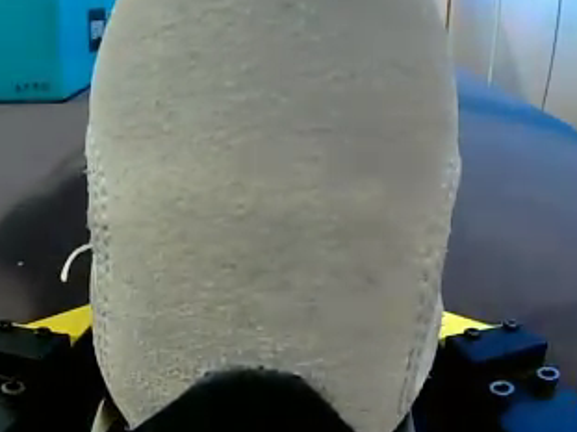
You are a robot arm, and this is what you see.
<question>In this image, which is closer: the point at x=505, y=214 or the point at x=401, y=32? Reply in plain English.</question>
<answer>The point at x=401, y=32, it seems.</answer>
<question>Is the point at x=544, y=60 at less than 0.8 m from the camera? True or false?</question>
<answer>false</answer>
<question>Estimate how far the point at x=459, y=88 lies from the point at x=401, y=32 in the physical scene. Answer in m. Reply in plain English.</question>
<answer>0.57 m or so.</answer>
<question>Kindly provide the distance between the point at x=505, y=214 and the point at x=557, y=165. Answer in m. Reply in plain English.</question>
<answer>That's roughly 0.14 m.</answer>
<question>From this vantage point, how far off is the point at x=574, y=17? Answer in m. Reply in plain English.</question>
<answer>Looks like 1.73 m.</answer>
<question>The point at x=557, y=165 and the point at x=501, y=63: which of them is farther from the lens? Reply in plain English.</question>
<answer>That would be the point at x=501, y=63.</answer>
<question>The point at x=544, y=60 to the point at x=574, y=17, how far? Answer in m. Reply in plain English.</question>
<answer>About 0.37 m.</answer>
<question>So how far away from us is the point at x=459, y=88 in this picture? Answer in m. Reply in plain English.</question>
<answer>The point at x=459, y=88 sits about 0.54 m away.</answer>
